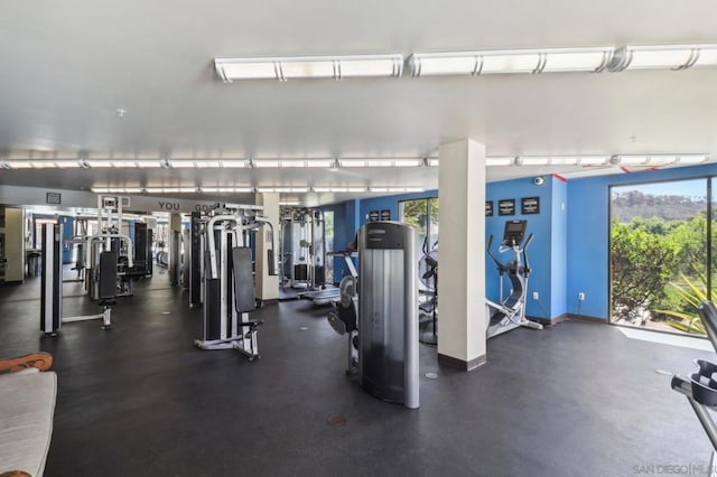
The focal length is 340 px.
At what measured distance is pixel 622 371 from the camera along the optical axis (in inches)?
145

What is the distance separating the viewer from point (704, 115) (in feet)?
9.59

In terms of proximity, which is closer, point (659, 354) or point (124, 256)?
point (659, 354)

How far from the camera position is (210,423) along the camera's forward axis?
2.59 meters

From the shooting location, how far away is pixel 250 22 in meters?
1.72

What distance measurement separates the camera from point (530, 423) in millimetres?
2605

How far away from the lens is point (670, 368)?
12.4 ft

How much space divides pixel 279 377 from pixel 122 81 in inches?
114

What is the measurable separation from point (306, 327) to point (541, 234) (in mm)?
4258

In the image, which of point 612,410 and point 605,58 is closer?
point 605,58

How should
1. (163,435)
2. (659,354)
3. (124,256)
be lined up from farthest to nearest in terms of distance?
(124,256) > (659,354) > (163,435)

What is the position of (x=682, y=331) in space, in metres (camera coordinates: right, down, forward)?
(4.88, 1.41, 5.07)

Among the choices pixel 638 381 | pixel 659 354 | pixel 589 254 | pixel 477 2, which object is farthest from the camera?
pixel 589 254

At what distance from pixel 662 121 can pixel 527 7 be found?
2438mm

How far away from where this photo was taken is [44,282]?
4941 mm

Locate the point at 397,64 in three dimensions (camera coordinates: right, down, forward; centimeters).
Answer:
(23, -103, 199)

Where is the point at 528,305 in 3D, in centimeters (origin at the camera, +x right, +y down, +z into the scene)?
(298, 117, 593)

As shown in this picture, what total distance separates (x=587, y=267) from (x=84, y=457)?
6.79 m

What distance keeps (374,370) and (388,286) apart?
2.58 ft

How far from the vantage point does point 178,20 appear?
1698mm

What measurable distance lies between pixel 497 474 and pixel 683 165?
541cm

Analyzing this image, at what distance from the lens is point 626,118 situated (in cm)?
300

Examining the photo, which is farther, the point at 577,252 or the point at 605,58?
the point at 577,252
